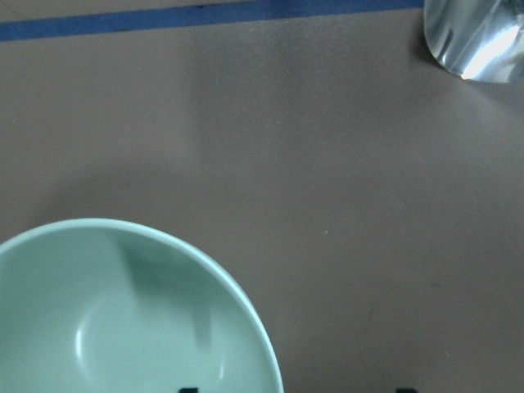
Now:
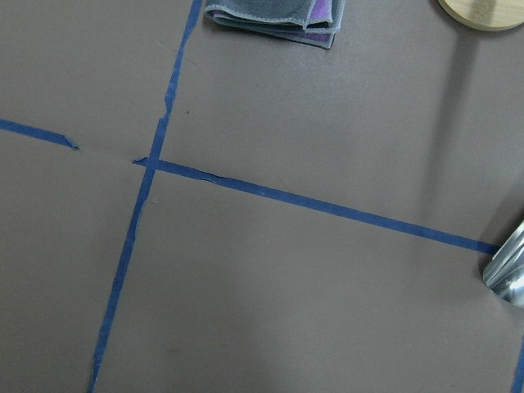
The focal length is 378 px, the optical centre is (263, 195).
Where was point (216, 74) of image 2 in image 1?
out of view
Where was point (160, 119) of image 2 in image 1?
out of view
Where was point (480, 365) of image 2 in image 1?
[480, 229]
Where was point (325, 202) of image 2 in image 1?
[91, 14]
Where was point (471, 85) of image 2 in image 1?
out of view
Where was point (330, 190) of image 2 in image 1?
out of view
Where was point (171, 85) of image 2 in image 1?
out of view
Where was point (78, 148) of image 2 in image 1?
out of view
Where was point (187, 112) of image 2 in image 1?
out of view
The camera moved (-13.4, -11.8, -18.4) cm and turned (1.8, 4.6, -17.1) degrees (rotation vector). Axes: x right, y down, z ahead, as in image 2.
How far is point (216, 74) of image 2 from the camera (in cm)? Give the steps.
Same point in image 1: out of view, so can't triangulate
Depth by eye ≈ 37.8 cm
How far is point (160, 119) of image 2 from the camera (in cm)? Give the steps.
Same point in image 1: out of view, so can't triangulate
Depth by eye ≈ 37.5 cm
